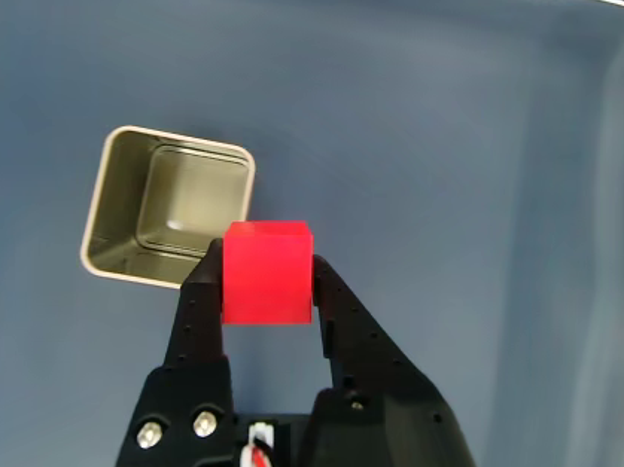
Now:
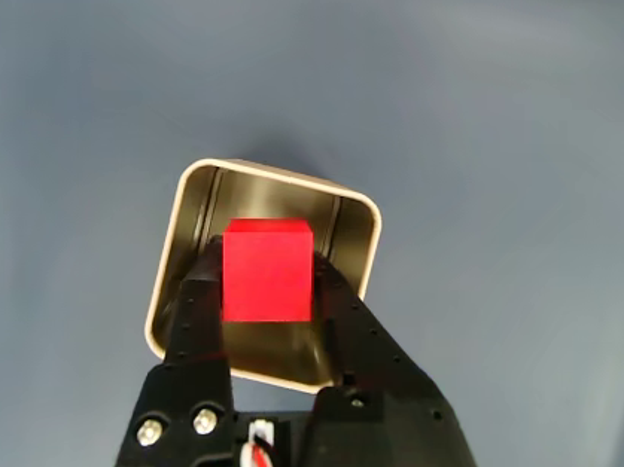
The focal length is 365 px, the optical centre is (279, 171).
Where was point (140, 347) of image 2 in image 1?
[71, 308]
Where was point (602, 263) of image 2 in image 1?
[446, 212]
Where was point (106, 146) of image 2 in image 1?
[33, 136]
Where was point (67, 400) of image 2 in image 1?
[5, 361]
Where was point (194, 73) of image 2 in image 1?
[109, 72]
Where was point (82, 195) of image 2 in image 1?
[13, 179]
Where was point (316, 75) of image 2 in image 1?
[214, 71]
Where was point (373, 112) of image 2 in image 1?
[263, 100]
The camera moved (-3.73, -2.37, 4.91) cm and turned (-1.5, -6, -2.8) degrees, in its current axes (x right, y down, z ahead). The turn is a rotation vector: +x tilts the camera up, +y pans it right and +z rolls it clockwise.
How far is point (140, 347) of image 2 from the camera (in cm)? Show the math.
Match in image 1: (71, 308)
Lens distortion: small
With the camera's turn undone = (71, 308) rotated by (1.5, 6, 2.8) degrees = (115, 282)
Parallax in y = 282 - 347 = -65 px
Pixels from centre = 282 - 171 = 111 px
Depth = (focal length · move down - pixels from centre · move ahead) / parallax = (365 · (-2.37) - 111 · 4.91) / (-65) = (-865.05 - 545.01) / (-65) = -1410.06 / (-65) = 21.7 cm
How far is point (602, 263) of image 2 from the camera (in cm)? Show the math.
Match in image 1: (446, 212)
Lens distortion: small
With the camera's turn undone = (446, 212) rotated by (1.5, 6, 2.8) degrees = (492, 214)
Parallax in x = 492 - 602 = -110 px
Pixels from centre = 492 - 279 = 213 px
Depth = (focal length · move right - pixels from centre · move ahead) / parallax = (365 · (-3.73) - 213 · 4.91) / (-110) = (-1361.45 - 1045.83) / (-110) = -2407.28 / (-110) = 21.9 cm
